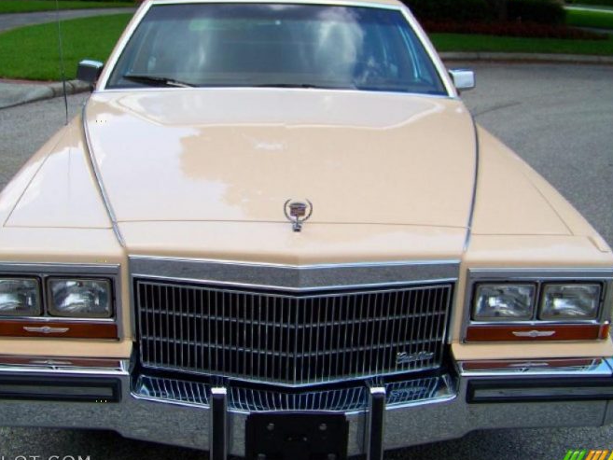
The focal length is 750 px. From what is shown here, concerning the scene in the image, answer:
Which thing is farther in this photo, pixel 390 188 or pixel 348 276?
pixel 390 188

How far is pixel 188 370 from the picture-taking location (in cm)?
237

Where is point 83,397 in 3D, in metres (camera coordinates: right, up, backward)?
(-0.68, -0.51, -2.27)

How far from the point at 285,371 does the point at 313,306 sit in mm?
251

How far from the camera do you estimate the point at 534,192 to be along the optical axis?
9.35ft

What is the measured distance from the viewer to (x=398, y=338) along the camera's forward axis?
93.4 inches

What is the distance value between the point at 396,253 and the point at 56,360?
3.58 ft

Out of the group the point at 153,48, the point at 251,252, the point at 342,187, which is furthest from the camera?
the point at 153,48

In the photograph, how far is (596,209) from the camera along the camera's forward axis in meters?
5.96

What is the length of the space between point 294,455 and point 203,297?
1.79ft

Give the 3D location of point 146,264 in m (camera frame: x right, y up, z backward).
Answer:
(-0.48, -0.10, -2.22)

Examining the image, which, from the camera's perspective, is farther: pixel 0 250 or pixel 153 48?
pixel 153 48

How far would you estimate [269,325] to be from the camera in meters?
2.28

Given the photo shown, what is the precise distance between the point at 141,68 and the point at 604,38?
1674 centimetres

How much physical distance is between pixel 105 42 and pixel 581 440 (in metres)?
11.9

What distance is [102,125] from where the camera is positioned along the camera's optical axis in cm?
324

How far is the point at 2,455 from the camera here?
277 cm

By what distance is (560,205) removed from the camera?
9.08 feet

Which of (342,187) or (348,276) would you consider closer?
(348,276)

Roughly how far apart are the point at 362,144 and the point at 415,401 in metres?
1.12

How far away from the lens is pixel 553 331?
242 cm

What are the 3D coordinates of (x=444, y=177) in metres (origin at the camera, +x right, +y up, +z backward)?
(0.51, 0.19, -2.80)

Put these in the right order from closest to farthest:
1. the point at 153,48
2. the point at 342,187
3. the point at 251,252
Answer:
1. the point at 251,252
2. the point at 342,187
3. the point at 153,48
